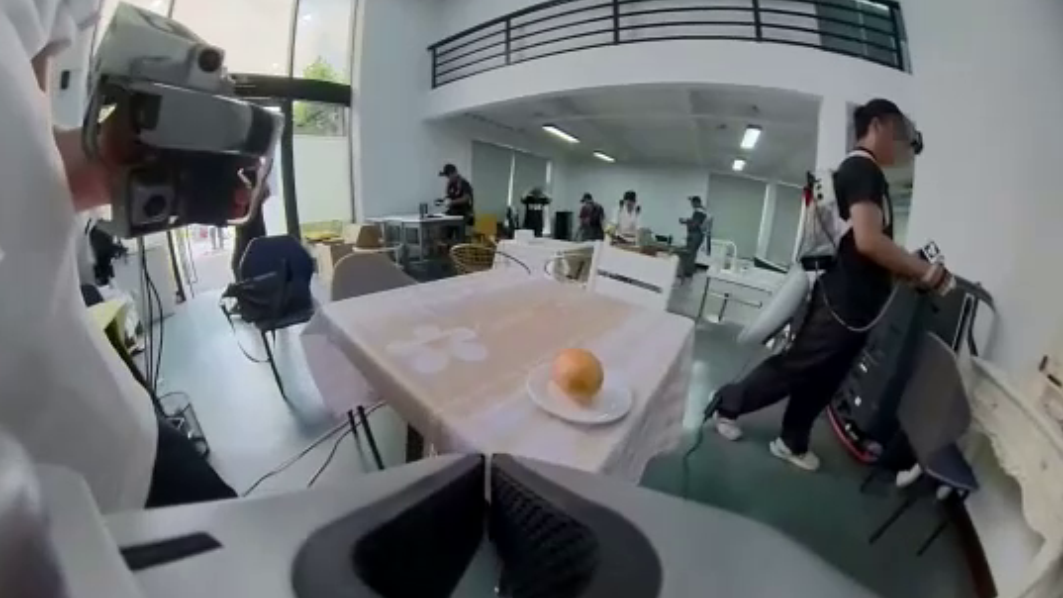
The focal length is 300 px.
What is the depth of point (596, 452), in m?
0.32
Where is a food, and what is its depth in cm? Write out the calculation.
Location: (579, 373)
Endpoints: (557, 355), (599, 390)
Span in the image = √((599 - 557)² + (390 - 355)²) = 55 px
Physical span ≈ 7.5 cm
Depth = focal length × physical span / span in the image = 300 × 7.5 / 55 = 40.9 cm
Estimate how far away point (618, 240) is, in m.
3.85
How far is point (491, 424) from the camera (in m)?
0.36
